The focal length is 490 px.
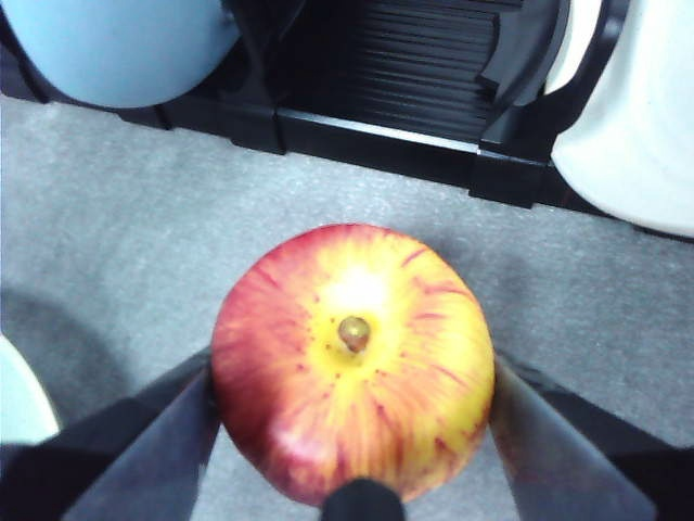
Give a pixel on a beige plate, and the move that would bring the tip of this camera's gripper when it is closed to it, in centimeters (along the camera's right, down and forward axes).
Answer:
(640, 109), offset (8.1, -6.9, 0.6)

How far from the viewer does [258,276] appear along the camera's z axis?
4.49 inches

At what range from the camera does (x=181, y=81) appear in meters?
0.162

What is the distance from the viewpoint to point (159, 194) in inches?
8.07

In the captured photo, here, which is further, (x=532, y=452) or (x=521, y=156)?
(x=521, y=156)

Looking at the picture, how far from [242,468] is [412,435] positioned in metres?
0.087

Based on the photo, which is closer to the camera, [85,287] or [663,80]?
[663,80]

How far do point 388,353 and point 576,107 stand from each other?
0.095m

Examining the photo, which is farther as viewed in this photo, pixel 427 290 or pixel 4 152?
pixel 4 152

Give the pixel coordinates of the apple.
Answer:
(352, 359)

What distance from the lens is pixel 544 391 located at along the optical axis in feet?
0.337

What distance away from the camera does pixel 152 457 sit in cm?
8.9

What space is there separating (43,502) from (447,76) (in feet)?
0.614

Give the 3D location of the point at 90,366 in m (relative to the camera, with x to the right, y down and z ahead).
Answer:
(-0.097, 0.039, 0.180)

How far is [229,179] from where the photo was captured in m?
0.203

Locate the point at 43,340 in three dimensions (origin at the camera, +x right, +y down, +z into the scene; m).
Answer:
(-0.119, 0.031, 0.187)

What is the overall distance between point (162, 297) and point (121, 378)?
3.2 cm

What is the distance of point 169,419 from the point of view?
0.310 feet

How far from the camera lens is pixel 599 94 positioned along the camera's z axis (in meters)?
0.149
